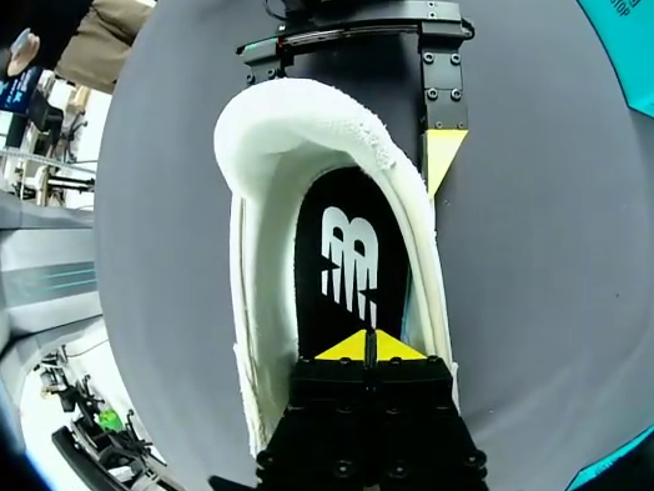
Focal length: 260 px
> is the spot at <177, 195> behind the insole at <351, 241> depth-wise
yes
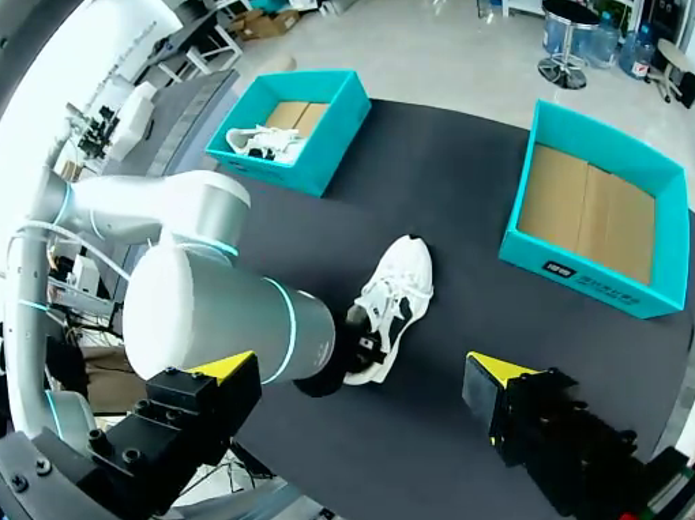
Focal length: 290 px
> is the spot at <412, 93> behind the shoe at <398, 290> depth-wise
yes
